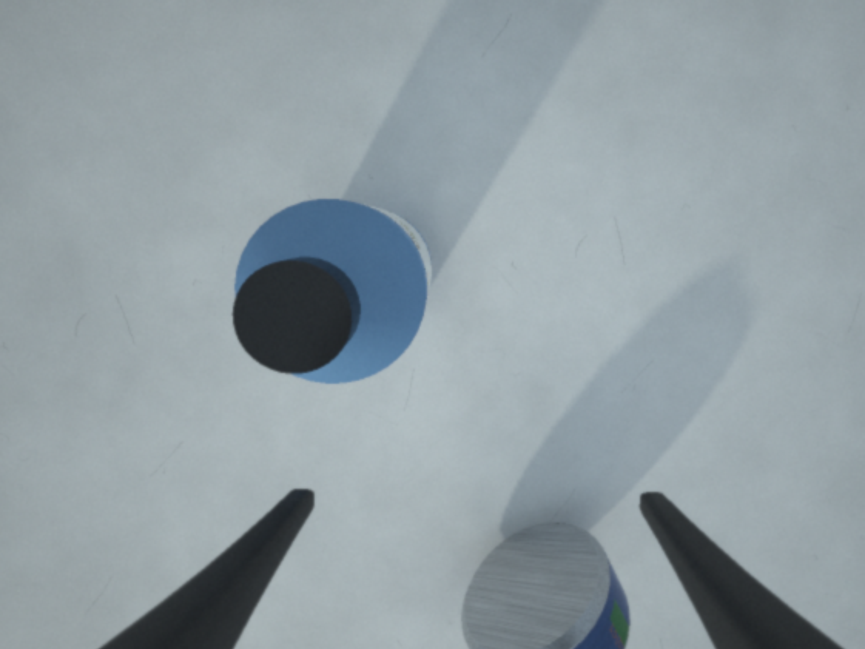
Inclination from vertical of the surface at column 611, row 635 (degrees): 49
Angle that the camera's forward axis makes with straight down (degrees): 12
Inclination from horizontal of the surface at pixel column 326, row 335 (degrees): 0
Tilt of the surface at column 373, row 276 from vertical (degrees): 35
